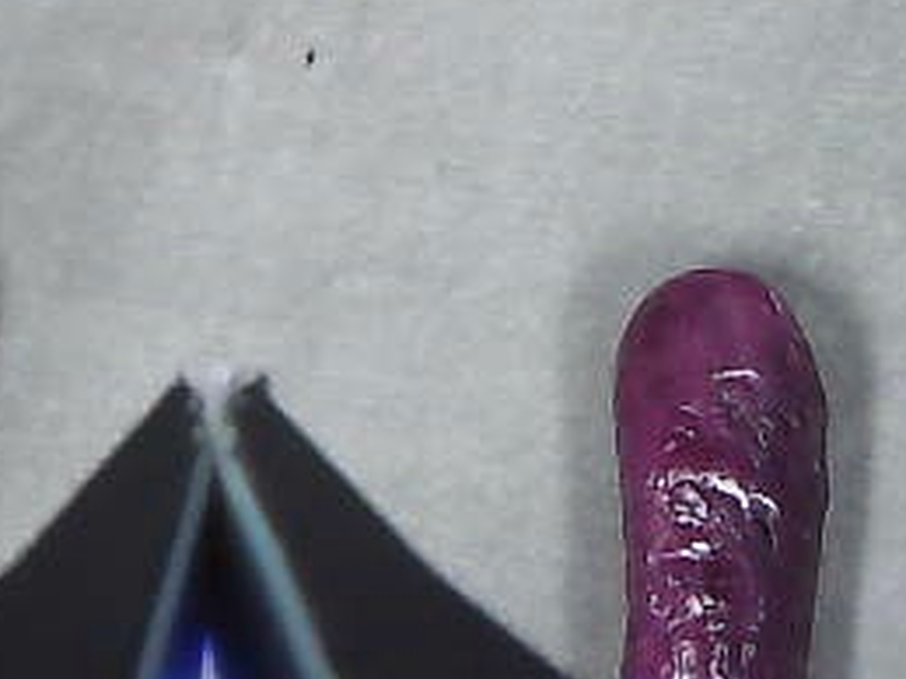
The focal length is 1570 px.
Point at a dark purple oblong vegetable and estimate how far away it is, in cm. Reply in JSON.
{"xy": [725, 418], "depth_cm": 32.3}
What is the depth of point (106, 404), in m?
0.43
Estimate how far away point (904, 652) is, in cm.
33.2
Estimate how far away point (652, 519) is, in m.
0.32
